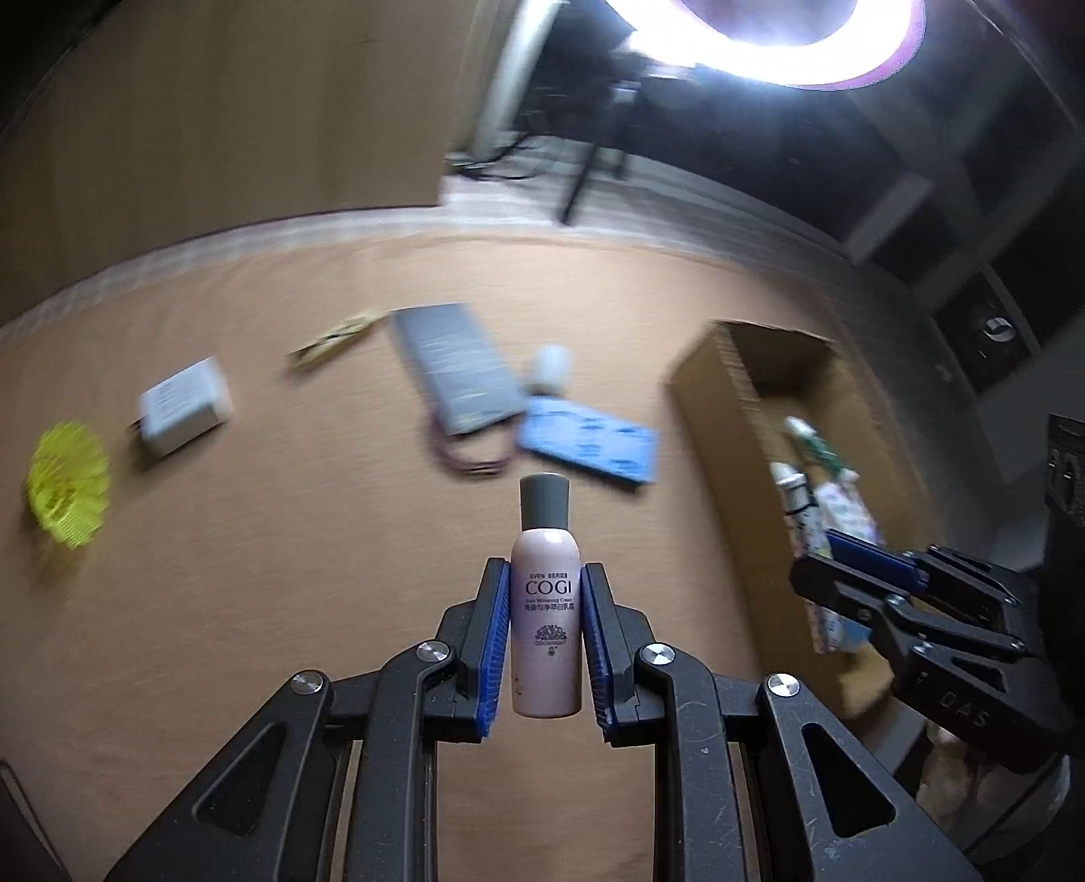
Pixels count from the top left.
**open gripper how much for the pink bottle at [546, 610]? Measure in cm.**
2.0 cm

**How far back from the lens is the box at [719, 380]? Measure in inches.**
9.3 in

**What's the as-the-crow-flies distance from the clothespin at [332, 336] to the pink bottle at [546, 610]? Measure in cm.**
19.3 cm

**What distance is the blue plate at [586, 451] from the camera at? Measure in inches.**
9.2 in

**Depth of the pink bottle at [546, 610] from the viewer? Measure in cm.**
10.8 cm

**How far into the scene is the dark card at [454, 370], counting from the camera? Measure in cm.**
23.4 cm

